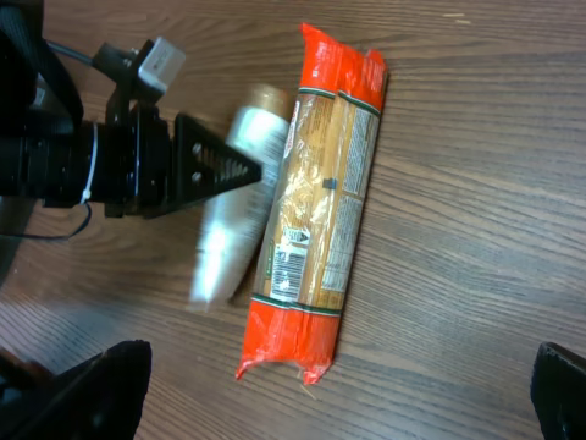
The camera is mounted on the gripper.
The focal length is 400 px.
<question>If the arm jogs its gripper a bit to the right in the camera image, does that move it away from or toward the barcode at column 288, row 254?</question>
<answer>away from</answer>
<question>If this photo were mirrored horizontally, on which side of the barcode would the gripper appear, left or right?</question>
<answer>left</answer>
